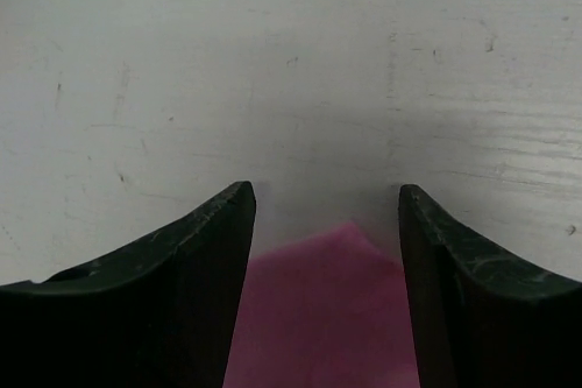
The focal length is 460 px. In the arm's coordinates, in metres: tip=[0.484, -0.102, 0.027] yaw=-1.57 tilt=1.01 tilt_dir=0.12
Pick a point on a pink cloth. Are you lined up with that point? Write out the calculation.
Pink cloth: at (321, 348)
Going straight down, the gripper lands at: (330, 194)
Gap right in the picture ~ -0.003 m
Gap up in the picture ~ -0.052 m
Picture right, in the arm's axes = (cos(yaw), sin(yaw)) = (cos(-1.57), sin(-1.57)) = (0.001, -1.000)
Picture up, in the arm's axes = (-sin(yaw), cos(yaw)) = (1.000, 0.001)
Move = gap right * picture right + gap up * picture up = -0.003 * (0.001, -1.000) + (-0.052) * (1.000, 0.001) = (-0.052, 0.003) m
Goal = tip + move = (0.484, -0.102) + (-0.052, 0.003) = (0.432, -0.099) m
Distance to move = sqrt((-0.052)**2 + 0.003**2) = 0.052 m
Lined up (within 0.02 m)? 0.052 >= 0.02, so no
